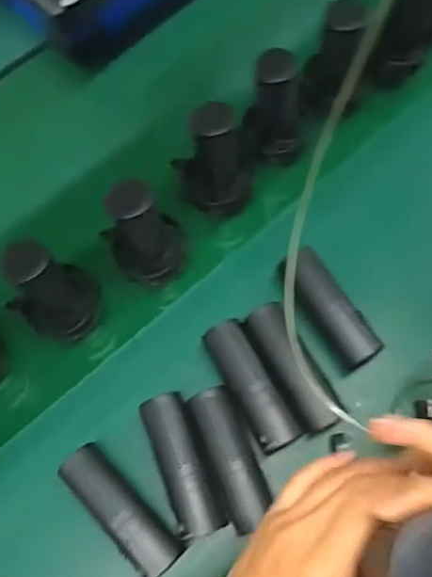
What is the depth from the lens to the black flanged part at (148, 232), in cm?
65.1
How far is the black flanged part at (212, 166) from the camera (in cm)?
68.2
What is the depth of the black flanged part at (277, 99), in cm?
70.8
